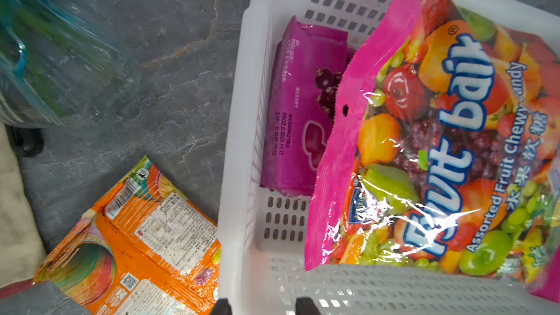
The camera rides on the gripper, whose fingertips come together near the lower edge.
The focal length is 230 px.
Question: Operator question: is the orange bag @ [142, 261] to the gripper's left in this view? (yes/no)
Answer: yes

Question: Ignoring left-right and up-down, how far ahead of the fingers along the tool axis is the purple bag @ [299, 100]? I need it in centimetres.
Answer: About 13.4 cm.

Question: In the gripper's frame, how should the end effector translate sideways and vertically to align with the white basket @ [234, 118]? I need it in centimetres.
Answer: Aligning the claw with the white basket @ [234, 118] in the end effector's frame takes 1.6 cm left and 5.4 cm up.

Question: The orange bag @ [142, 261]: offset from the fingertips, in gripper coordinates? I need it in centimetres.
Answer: The fingertips will meet the orange bag @ [142, 261] after a gripper-frame move of 10.4 cm left, 6.5 cm down and 8.9 cm forward.

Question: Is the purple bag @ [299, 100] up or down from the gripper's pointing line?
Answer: In the end effector's frame, pointing straight at the purple bag @ [299, 100] requires the gripper to move up.

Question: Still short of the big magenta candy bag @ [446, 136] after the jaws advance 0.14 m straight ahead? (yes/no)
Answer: no

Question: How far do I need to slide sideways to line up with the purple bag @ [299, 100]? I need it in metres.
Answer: Close to 0.032 m right.

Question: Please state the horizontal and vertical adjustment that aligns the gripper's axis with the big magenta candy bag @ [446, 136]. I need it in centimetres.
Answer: It's 12.8 cm right and 4.0 cm up in the gripper's frame.

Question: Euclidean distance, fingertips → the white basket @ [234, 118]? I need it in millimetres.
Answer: Around 102 mm to the white basket @ [234, 118].

